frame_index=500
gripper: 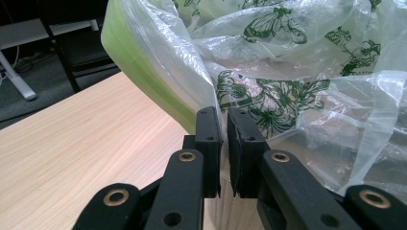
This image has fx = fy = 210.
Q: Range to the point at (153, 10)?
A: ~14.9 centimeters.
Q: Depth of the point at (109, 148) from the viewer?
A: ~40.6 centimeters.
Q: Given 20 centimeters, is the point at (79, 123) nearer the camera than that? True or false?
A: False.
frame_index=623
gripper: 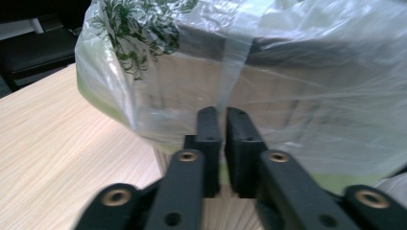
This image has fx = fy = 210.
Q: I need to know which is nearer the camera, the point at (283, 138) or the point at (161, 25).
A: The point at (161, 25).
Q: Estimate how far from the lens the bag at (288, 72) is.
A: ~10.4 centimeters.
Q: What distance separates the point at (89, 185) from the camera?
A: ~30.5 centimeters.
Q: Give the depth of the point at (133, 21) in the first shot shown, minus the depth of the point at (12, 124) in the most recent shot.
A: -26.0 centimeters.
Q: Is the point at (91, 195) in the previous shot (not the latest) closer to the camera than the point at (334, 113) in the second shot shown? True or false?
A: False.
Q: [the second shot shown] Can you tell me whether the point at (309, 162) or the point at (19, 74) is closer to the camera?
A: The point at (309, 162).
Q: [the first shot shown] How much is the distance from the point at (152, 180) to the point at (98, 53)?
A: ~104.5 centimeters.
